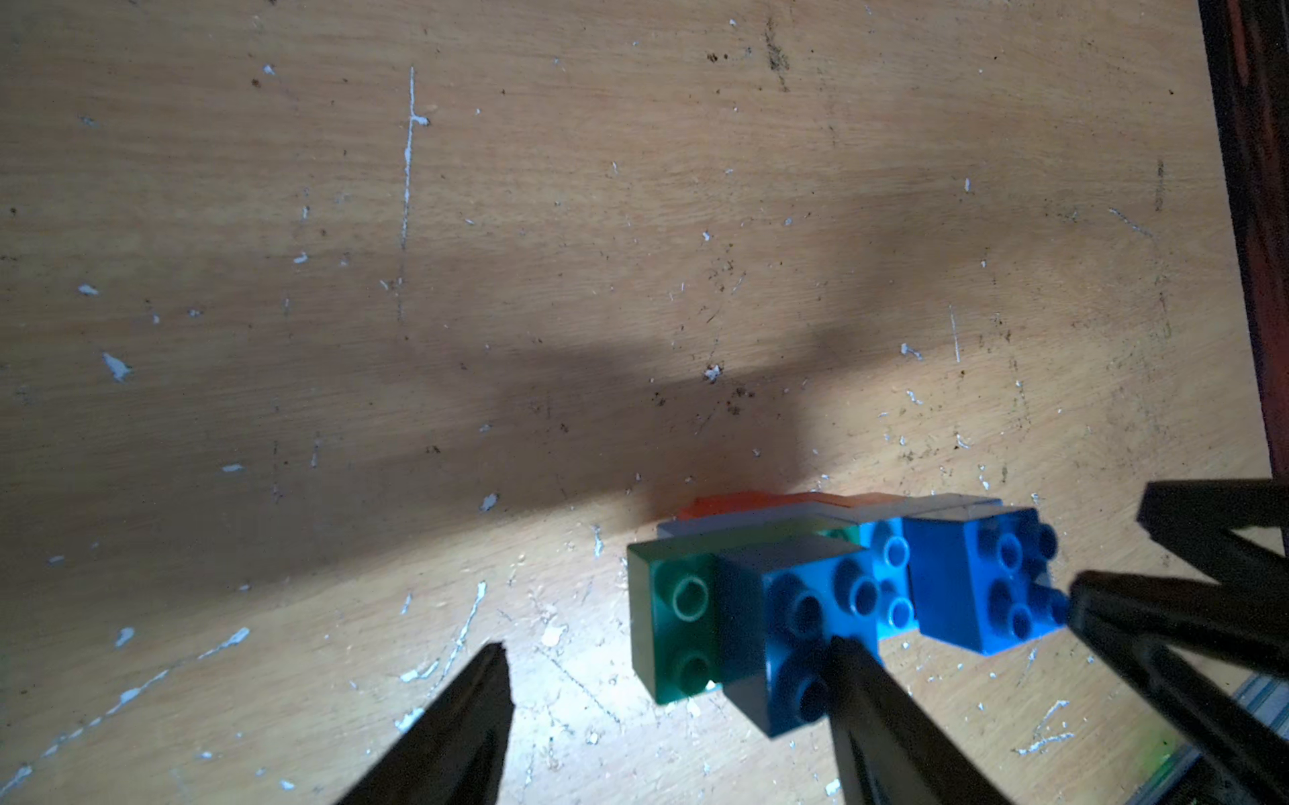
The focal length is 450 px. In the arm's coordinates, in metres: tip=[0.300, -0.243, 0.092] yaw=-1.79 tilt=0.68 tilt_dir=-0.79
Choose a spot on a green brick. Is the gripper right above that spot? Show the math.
Green brick: at (673, 621)
Going straight down, the gripper lands at: (657, 661)
Offset right in the image ≈ 0.003 m
Offset up in the image ≈ 0.008 m
Image right, in the arm's axes = (cos(yaw), sin(yaw)) = (cos(-1.79), sin(-1.79)) = (-0.217, -0.976)
Image up, in the arm's axes = (-sin(yaw), cos(yaw)) = (0.976, -0.217)
Move = offset right * image right + offset up * image up = 0.003 * (-0.217, -0.976) + 0.008 * (0.976, -0.217) = (0.007, -0.005) m
Target = tip + move = (0.300, -0.243) + (0.007, -0.005) = (0.307, -0.248) m
Distance to move = sqrt(0.007^2 + (-0.005)^2) = 0.009 m
Lined up (within 0.02 m)? 0.009 < 0.02, so yes
